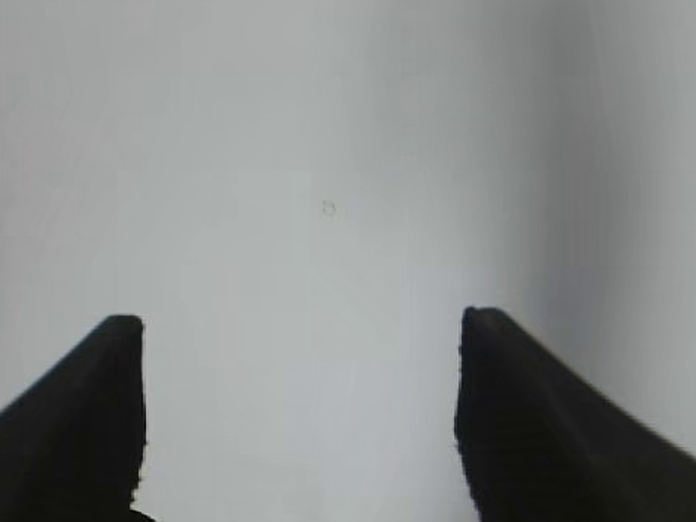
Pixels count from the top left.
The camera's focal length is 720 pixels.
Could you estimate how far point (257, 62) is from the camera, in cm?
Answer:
36.4 cm
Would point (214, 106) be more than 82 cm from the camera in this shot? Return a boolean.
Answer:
false
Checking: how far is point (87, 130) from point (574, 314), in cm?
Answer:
26.8 cm
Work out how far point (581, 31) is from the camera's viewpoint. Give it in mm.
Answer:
342 mm
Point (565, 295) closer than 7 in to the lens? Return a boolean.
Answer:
false
